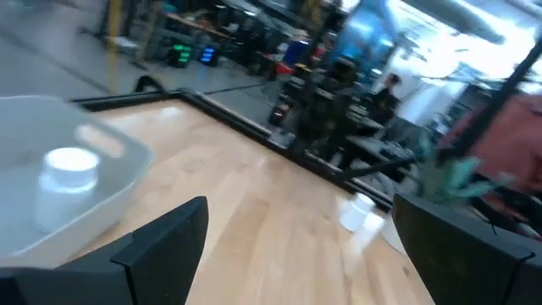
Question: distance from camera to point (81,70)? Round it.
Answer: I'd say 307 cm.

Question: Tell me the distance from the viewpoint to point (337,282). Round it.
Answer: Roughly 40 cm from the viewpoint.

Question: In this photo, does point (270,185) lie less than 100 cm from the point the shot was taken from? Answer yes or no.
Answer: yes

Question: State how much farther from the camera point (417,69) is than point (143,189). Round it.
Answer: Around 328 cm, I think.

